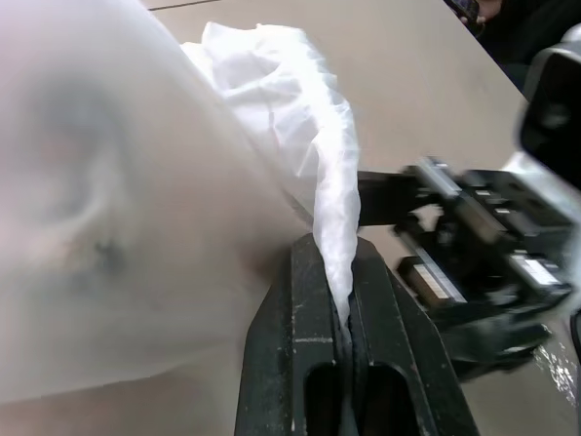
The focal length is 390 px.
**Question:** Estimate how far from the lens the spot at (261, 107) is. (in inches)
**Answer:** The camera is 3.8 inches from the spot at (261, 107).

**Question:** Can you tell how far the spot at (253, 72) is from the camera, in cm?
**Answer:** Estimated at 9.5 centimetres.

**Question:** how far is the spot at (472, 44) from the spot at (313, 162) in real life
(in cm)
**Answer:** It's about 58.1 centimetres.

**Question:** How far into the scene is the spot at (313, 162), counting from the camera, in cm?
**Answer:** 8.7 centimetres from the camera.

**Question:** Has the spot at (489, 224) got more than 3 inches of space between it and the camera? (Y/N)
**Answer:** Y.

